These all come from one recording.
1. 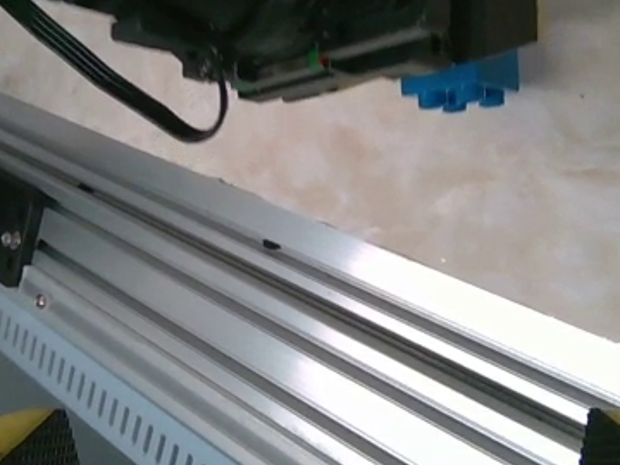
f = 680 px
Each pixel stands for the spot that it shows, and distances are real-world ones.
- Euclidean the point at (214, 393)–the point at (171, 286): 6.5 cm
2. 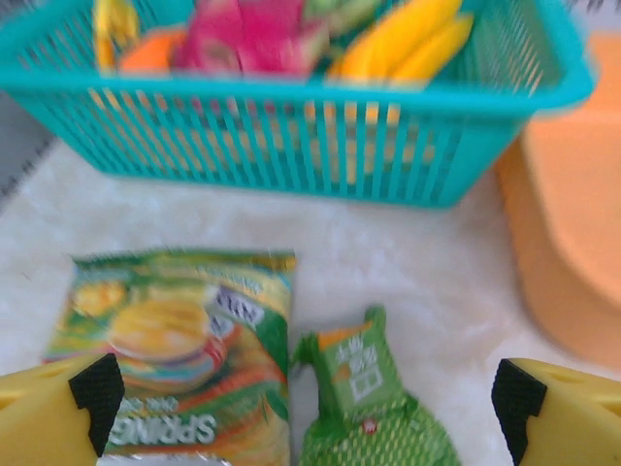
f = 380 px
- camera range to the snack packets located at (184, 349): 18.2 cm
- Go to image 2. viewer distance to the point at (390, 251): 24.3 cm
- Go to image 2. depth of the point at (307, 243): 25.2 cm
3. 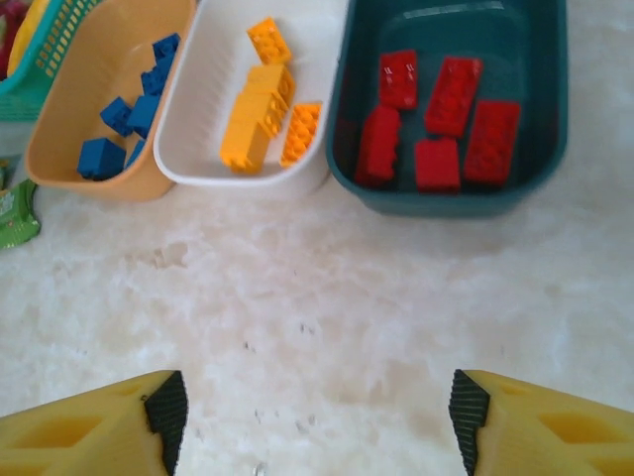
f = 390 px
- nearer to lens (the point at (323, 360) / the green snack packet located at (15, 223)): the point at (323, 360)
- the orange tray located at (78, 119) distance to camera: 45.0 cm
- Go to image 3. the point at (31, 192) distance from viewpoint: 47.3 cm
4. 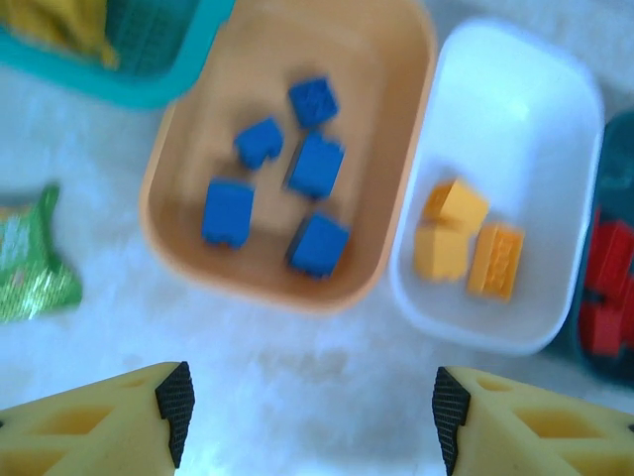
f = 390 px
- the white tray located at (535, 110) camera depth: 37.0 cm
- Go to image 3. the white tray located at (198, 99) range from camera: 39.7 cm
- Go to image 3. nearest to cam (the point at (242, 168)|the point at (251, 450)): the point at (251, 450)
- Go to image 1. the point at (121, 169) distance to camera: 41.9 cm
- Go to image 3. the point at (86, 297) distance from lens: 40.4 cm
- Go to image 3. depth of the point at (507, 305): 28.7 cm
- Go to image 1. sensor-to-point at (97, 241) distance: 42.8 cm
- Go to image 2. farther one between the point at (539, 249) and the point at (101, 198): the point at (101, 198)
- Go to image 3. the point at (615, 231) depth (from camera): 28.2 cm
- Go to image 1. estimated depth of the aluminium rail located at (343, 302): 32.4 cm
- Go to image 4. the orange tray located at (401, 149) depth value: 28.4 cm
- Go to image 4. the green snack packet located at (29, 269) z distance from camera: 25.4 cm
